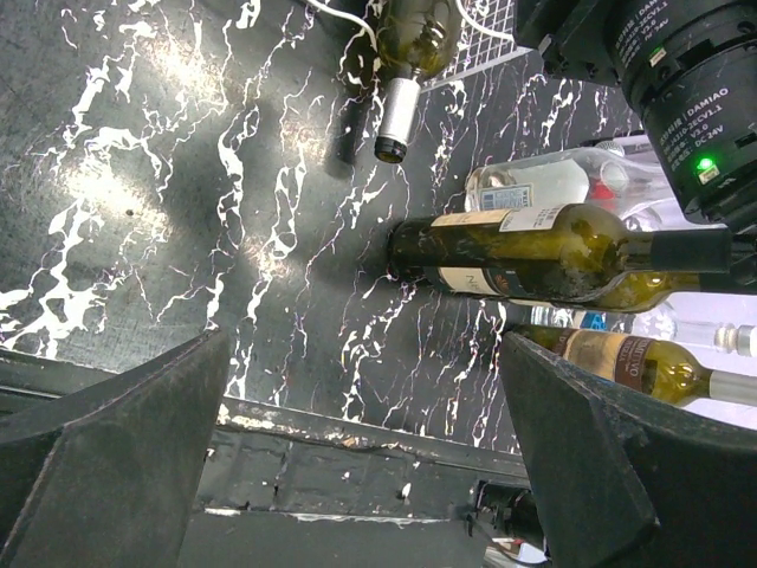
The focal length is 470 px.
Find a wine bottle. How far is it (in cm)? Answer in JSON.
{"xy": [565, 253], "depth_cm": 33.0}
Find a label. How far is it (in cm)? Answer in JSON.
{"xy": [511, 195], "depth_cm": 48.6}
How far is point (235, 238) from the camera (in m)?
0.37
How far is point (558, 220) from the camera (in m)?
0.34
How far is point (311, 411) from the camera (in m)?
0.42
